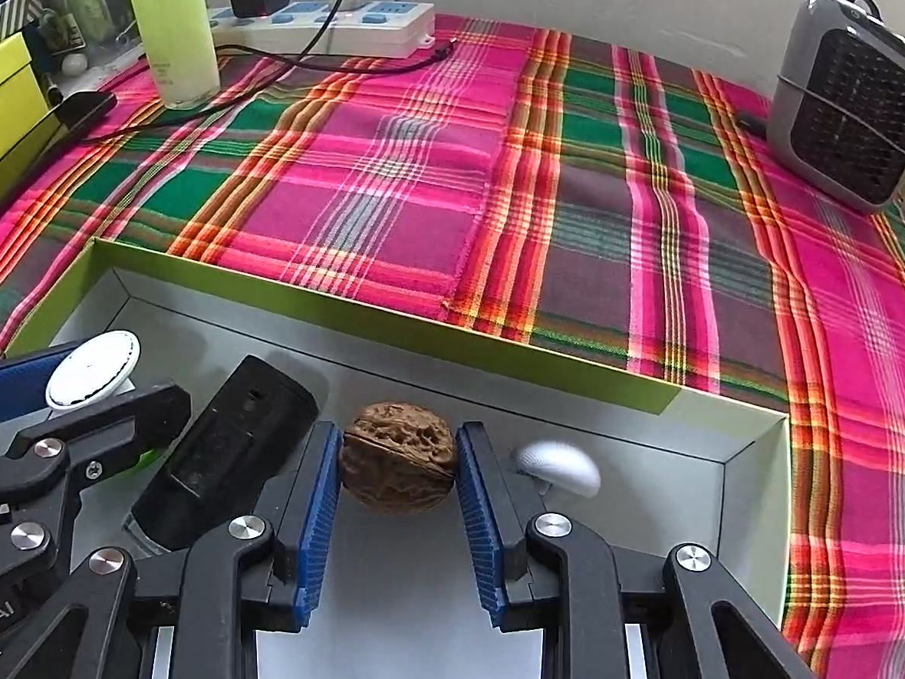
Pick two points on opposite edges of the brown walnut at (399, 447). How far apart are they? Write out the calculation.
Real span ≈ 2.9 cm
Endpoints: (390, 513), (406, 403)
Span in pixels = √((406 - 390)² + (513 - 403)²) = 111 px
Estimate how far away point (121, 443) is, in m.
0.099
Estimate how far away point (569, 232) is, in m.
0.190
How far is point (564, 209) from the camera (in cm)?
19.9
